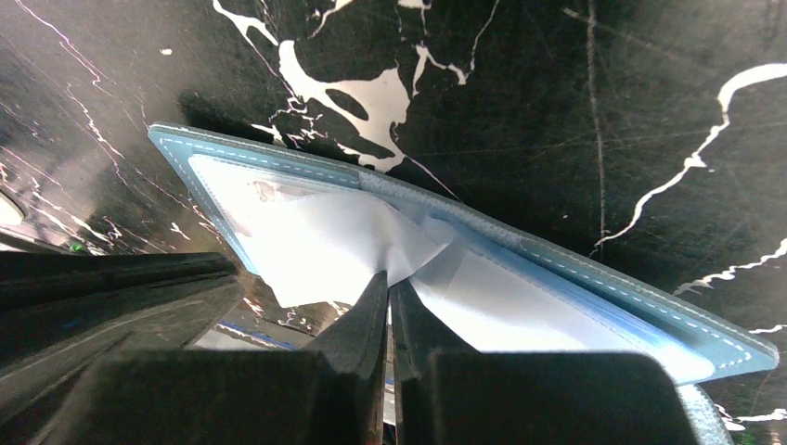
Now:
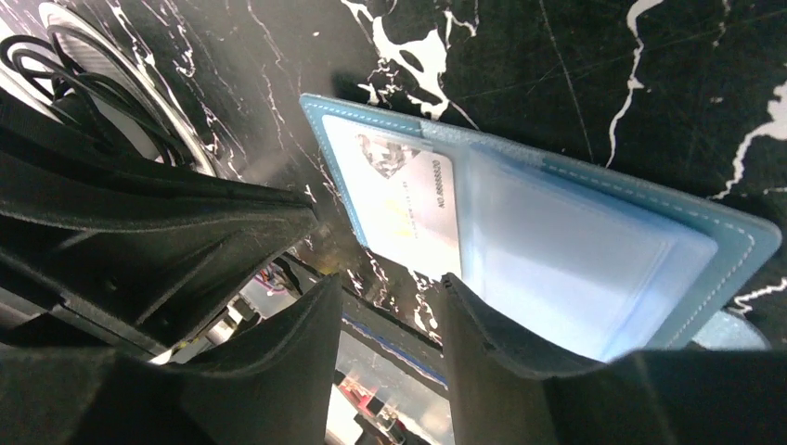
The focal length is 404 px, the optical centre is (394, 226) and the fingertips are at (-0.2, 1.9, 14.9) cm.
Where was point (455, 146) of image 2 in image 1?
[404, 208]
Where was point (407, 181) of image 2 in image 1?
[331, 236]
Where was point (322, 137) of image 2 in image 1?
[190, 177]
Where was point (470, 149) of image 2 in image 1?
[426, 215]
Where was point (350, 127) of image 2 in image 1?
[240, 171]
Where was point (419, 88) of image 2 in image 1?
[359, 137]
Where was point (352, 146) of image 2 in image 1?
[243, 192]
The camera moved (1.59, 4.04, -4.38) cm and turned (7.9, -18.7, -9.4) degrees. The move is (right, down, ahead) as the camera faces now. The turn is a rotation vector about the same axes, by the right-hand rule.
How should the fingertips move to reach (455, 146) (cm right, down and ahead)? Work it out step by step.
Same point in image 1: (404, 208)
Lens distortion: small
With the camera's turn undone = (404, 208) rotated by (-7.9, 18.7, 9.4) degrees = (540, 278)
Disparity in y = 278 - 146 = 132 px
Pixels from centre = 278 - 226 = 52 px
Depth = (focal length * move down - pixels from centre * move ahead) / disparity = (404 * 4.04 - 52 * (-4.38)) / 132 = (1632.16 - (-227.76)) / 132 = 1859.92 / 132 = 14.1 cm
Right of the camera = (x - centre x) * depth / focal length = (455 - 394) * 14.1 / 404 = 2.1 cm
Down from the camera = (y - centre y) * depth / focal length = (146 - 226) * 14.1 / 404 = -2.8 cm
From the fingertips = (right, down, depth) - fingertips = (2.1, -2.8, 14.1) - (-0.2, 1.9, 14.9) = (2.3, -4.7, -0.8) cm
Is that point where the fingertips would close? no
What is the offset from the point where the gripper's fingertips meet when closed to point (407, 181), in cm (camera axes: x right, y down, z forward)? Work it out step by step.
Same point in image 1: (331, 236)
Lens distortion: small
With the camera's turn undone = (331, 236) rotated by (-7.9, 18.7, 9.4) degrees = (458, 293)
Disparity in y = 293 - 181 = 112 px
Pixels from centre = 293 - 226 = 67 px
Depth = (focal length * move down - pixels from centre * move ahead) / disparity = (404 * 4.04 - 67 * (-4.38)) / 112 = (1632.16 - (-293.46)) / 112 = 1925.62 / 112 = 17.2 cm
Right of the camera = (x - centre x) * depth / focal length = (407 - 394) * 17.2 / 404 = 0.6 cm
Down from the camera = (y - centre y) * depth / focal length = (181 - 226) * 17.2 / 404 = -1.9 cm
From the fingertips = (right, down, depth) - fingertips = (0.6, -1.9, 17.2) - (-0.2, 1.9, 14.9) = (0.8, -3.8, 2.3) cm
Is that point where the fingertips would close? no
